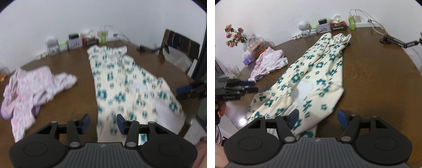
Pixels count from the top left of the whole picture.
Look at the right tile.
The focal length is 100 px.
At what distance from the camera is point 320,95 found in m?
0.220

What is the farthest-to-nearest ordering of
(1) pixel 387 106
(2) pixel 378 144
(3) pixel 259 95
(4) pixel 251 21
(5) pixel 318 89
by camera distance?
1. (4) pixel 251 21
2. (3) pixel 259 95
3. (5) pixel 318 89
4. (1) pixel 387 106
5. (2) pixel 378 144

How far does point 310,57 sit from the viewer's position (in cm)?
35.1

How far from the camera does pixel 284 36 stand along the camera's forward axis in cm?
78.0

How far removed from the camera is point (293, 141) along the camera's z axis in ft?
0.177

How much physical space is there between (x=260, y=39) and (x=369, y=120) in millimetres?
1139

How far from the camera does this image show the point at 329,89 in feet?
0.736

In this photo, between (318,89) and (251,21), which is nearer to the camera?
(318,89)

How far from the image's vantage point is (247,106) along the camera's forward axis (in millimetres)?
325

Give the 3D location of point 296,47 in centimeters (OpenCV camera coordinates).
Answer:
(-13.4, -24.4, 55.3)

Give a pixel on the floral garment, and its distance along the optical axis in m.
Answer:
[313, 77], 0.288 m

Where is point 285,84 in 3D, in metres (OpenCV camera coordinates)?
(-0.108, -0.009, 0.305)

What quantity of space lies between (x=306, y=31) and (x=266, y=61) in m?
0.381

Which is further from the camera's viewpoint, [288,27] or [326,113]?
[288,27]

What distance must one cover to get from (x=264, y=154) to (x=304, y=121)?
0.146 metres

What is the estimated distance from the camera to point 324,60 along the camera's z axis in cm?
32.0

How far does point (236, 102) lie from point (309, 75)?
452 millimetres

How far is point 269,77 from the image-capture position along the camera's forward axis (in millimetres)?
410
